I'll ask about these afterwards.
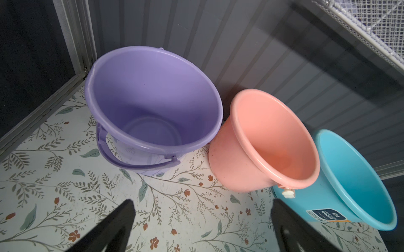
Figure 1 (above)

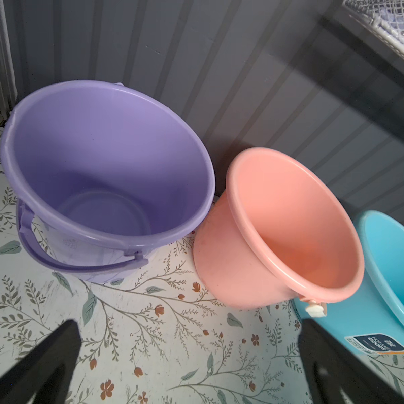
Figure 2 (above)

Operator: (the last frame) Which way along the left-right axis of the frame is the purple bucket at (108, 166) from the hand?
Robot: left
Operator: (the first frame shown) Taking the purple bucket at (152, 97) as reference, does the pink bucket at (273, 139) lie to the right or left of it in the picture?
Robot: right
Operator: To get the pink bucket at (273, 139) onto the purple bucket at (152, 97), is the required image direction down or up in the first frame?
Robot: up
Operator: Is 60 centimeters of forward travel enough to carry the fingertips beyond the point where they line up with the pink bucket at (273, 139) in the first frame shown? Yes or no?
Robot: yes
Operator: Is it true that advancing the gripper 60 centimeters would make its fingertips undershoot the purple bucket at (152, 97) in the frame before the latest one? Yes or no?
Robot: no
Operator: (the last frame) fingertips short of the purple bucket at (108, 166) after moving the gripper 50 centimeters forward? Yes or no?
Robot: no
